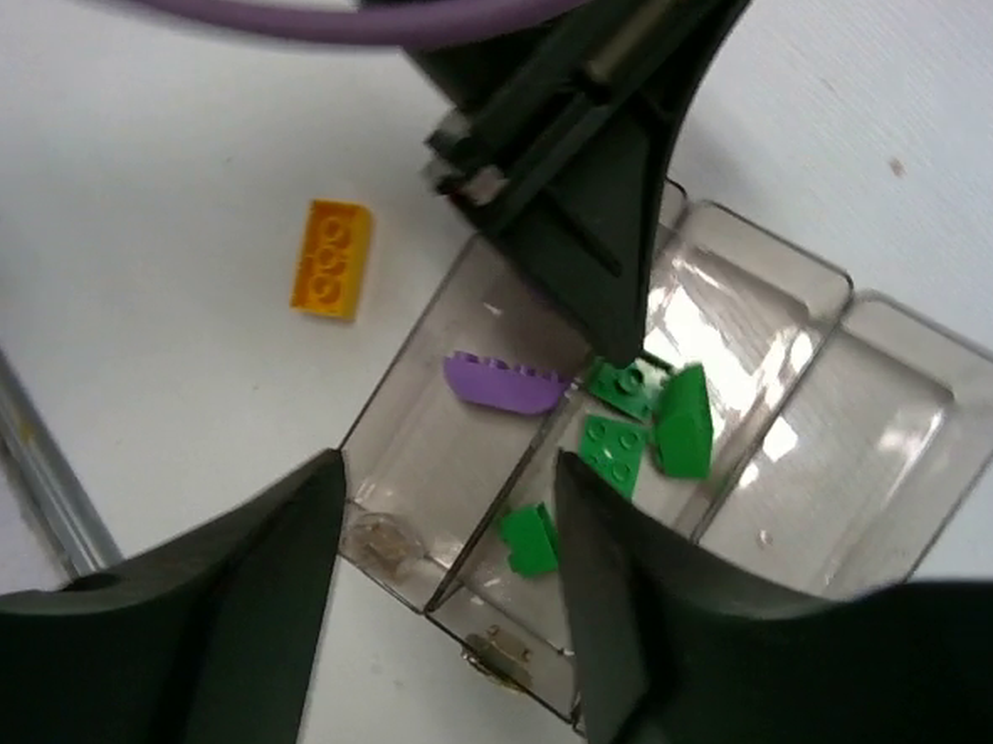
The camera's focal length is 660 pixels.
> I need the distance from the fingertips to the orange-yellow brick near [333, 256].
10.0 inches in a straight line.
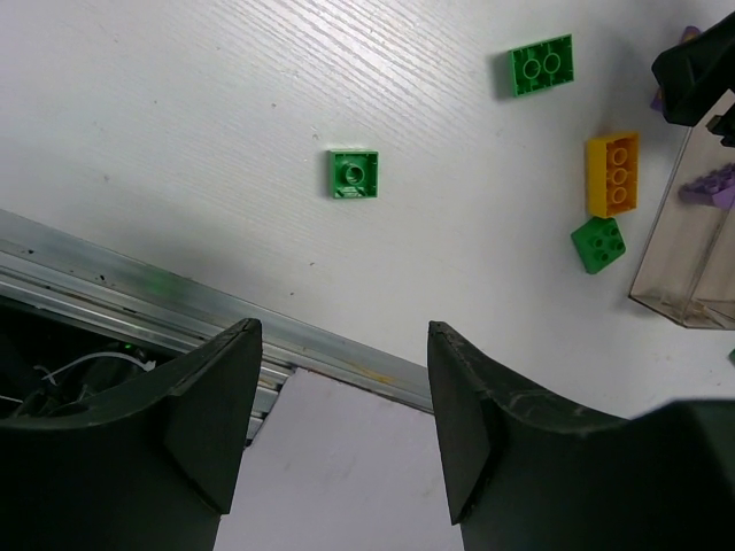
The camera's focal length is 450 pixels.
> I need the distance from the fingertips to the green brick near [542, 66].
10.7 inches in a straight line.
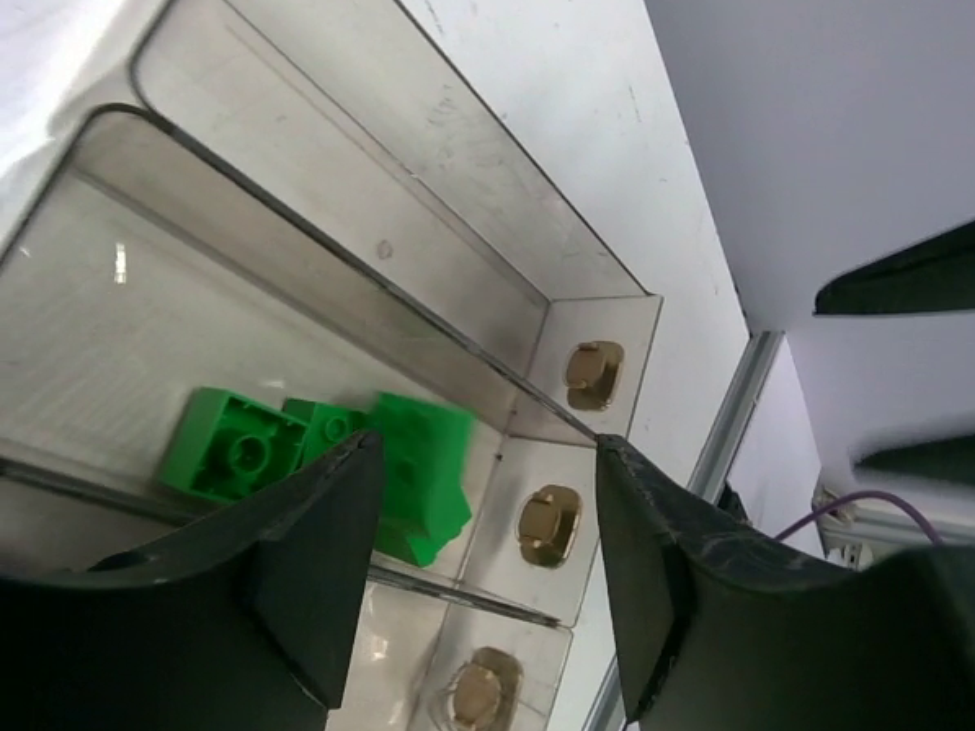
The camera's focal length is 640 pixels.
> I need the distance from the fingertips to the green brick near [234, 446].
3.6 inches in a straight line.
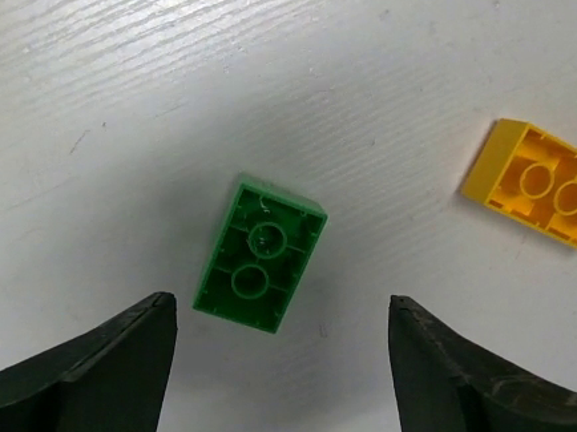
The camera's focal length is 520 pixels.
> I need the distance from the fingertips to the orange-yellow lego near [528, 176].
4.1 inches in a straight line.
